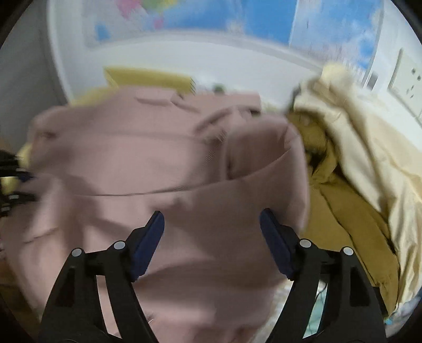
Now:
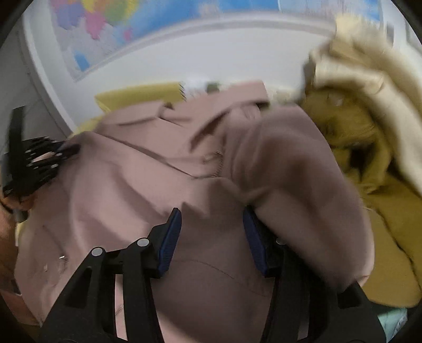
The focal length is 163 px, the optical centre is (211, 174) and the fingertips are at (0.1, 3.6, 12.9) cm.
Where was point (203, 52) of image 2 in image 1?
[219, 59]
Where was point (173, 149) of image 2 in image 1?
[182, 130]
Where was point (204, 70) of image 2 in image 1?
[215, 73]
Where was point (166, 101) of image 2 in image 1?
[178, 91]
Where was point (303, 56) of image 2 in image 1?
[295, 84]
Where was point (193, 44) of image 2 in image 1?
[213, 50]
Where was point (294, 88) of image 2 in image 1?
[282, 105]
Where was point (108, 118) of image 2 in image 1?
[123, 91]
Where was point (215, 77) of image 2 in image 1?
[222, 80]
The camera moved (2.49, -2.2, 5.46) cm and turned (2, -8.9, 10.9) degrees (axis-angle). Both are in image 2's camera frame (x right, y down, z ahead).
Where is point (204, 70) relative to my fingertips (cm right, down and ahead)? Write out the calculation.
In image 1: (215, 73)
Lens distortion: too large to triangulate
Depth by eye: about 21.1 cm
Right of the camera: about -1.0 cm
Down from the camera: about -15.8 cm
Offset = (right, down, depth) - fingertips = (-1.0, -15.8, 21.1) - (0.1, 3.6, 12.9) = (-1.1, -19.4, 8.2) cm
Is that point where the fingertips would close? no
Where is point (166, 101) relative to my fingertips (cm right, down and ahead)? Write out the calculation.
In image 1: (178, 91)
Lens distortion: too large to triangulate
Depth by eye: about 28.0 cm
Right of the camera: about -8.6 cm
Down from the camera: about -14.0 cm
Offset = (right, down, depth) - fingertips = (-8.6, -14.0, 28.0) - (0.1, 3.6, 12.9) = (-8.7, -17.6, 15.1) cm
Is that point where the fingertips would close? no
